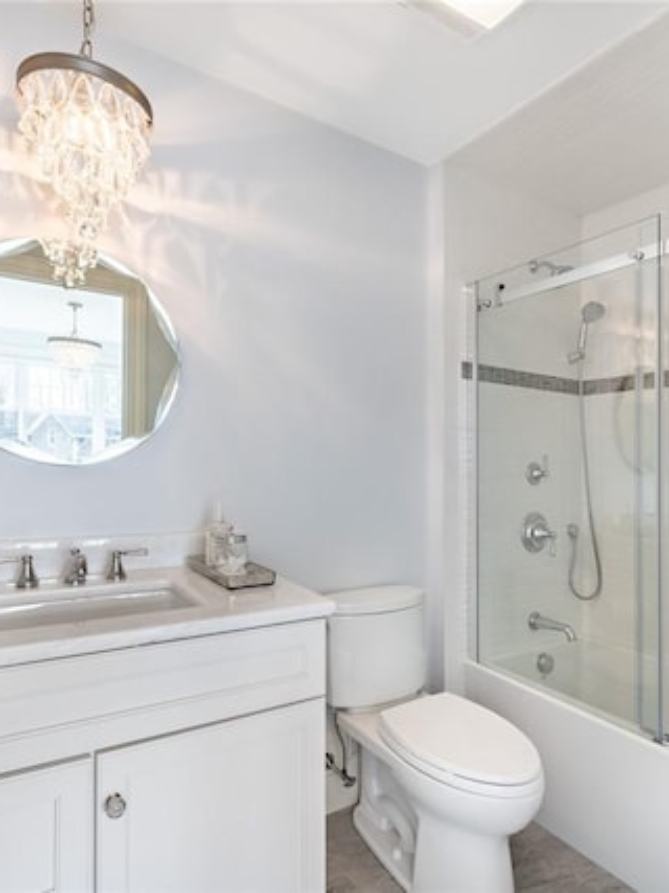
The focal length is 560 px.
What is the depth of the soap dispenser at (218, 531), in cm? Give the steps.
Opposite edges: (220, 502), (209, 565)
Physical size ~ 17.3 cm
Size in the image = sqrt((220 - 209)**2 + (565 - 502)**2) = 64 px
Depth = focal length * physical size / size in the image = 560 * 17.3 / 64 = 151.4 cm
